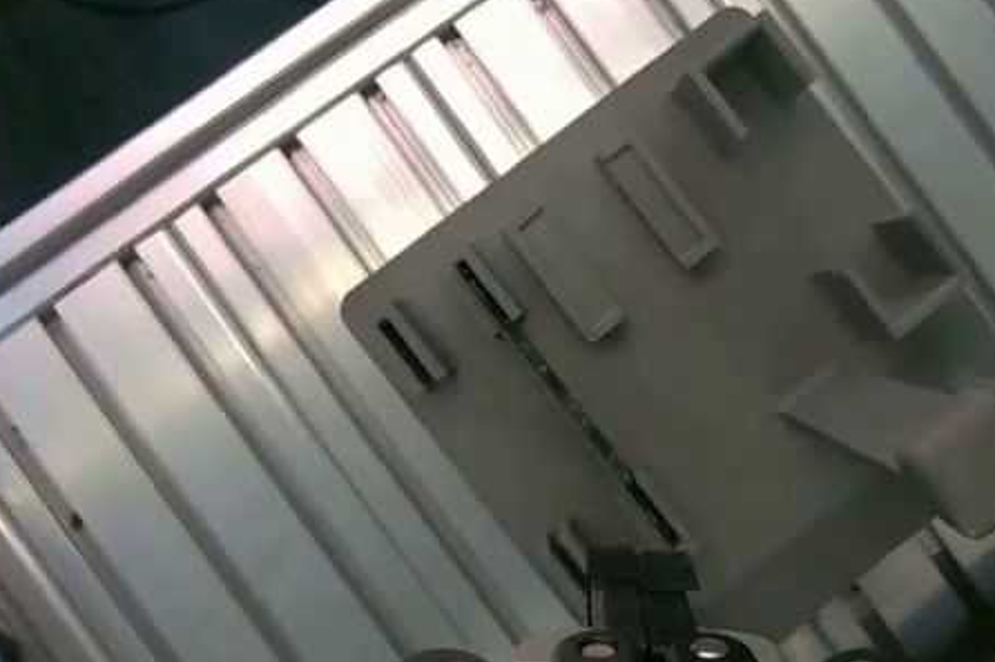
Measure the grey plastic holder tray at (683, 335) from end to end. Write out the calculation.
Physical span: about 21.4 cm
Edge pixels: (542, 148), (865, 570)
Span in the image = sqrt((865 - 542)^2 + (570 - 148)^2) = 531 px
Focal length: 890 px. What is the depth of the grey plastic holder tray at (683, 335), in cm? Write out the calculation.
Depth = focal length * physical span / span in the image = 890 * 21.4 / 531 = 35.9 cm
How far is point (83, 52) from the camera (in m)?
1.169
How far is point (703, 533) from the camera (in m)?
0.352
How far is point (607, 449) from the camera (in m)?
0.350
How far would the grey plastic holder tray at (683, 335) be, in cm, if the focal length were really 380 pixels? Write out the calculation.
Depth = focal length * physical span / span in the image = 380 * 21.4 / 531 = 15.3 cm
